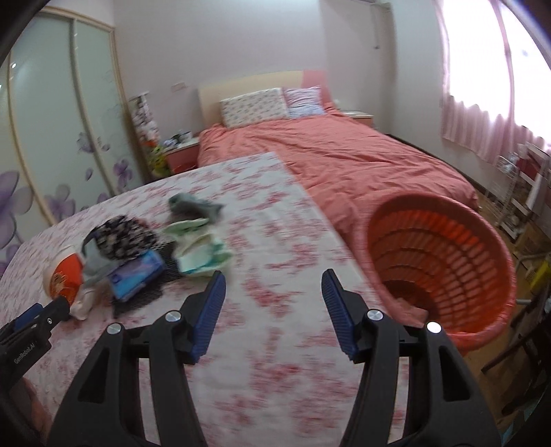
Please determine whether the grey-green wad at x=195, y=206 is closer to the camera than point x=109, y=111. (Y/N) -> Y.
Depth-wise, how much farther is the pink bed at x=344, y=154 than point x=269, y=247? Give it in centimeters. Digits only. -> 88
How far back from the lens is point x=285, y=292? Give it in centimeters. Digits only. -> 20
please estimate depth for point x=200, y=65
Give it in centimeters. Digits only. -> 173
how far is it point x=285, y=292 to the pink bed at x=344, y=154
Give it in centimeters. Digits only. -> 112
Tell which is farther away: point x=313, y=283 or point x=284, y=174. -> point x=284, y=174
